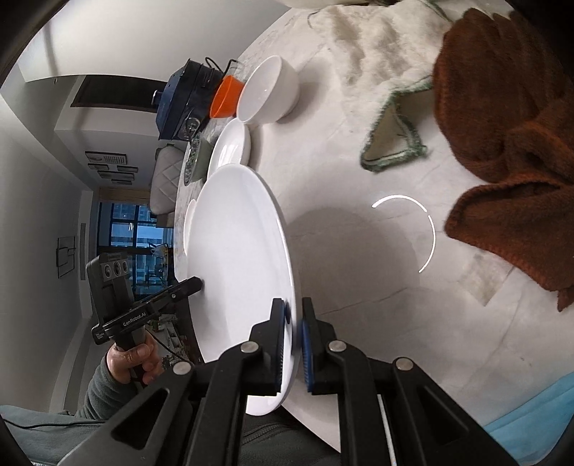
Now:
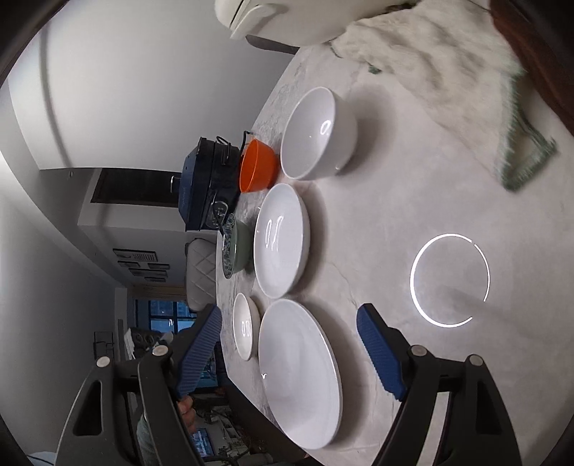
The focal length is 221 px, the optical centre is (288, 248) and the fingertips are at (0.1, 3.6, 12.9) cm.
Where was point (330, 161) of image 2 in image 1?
[270, 114]
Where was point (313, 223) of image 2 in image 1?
[252, 155]
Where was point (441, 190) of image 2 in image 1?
[329, 155]
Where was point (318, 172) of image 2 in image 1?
[259, 120]
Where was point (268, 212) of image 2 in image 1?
[224, 139]
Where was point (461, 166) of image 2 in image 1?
[347, 143]
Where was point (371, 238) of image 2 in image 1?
[281, 175]
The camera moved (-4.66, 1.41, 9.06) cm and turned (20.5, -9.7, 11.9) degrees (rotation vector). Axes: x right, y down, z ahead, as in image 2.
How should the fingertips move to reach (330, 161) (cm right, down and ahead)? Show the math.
Same point in image 1: (270, 114)
Lens distortion: too large to triangulate
Estimated depth: about 18.2 cm
Right of the camera: about 3.7 cm
Down from the camera: about -7.7 cm
From the fingertips = (right, down, depth) - fingertips = (3.7, -7.7, 18.2) - (0.1, 3.6, 12.9) = (3.6, -11.3, 5.3) cm
Would the fingertips close on that exact spot? no
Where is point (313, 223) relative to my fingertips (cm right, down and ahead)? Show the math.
Same point in image 1: (252, 155)
Lens distortion: too large to triangulate
Estimated depth: about 27.8 cm
Right of the camera = (x - centre x) * depth / focal length = (313 - 288) * 27.8 / 221 = 3.1 cm
Down from the camera = (y - centre y) * depth / focal length = (223 - 248) * 27.8 / 221 = -3.1 cm
From the fingertips = (right, down, depth) - fingertips = (3.1, -3.1, 27.8) - (0.1, 3.6, 12.9) = (3.0, -6.7, 14.9) cm
Would the fingertips close on that exact spot? no
